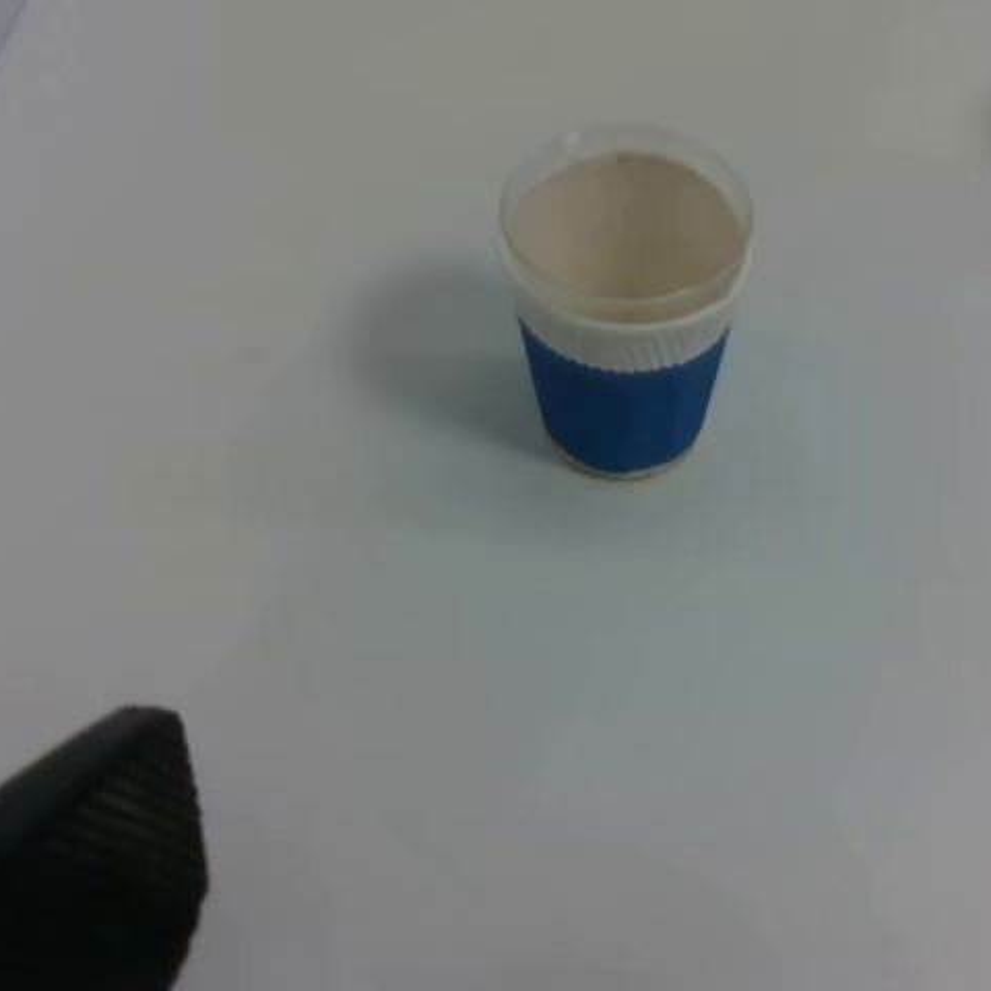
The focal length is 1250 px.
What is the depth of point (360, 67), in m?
0.566
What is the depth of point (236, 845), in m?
0.344
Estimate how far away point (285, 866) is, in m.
0.341
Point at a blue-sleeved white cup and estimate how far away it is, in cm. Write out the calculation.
Pixel: (628, 221)
Endpoints: (626, 126), (626, 477)
Size in pixels = 477 - 126 = 351 px
Physical size ~ 11.3 cm
Depth = focal length * physical size / size in pixels = 1250 * 11.3 / 351 = 40.2 cm
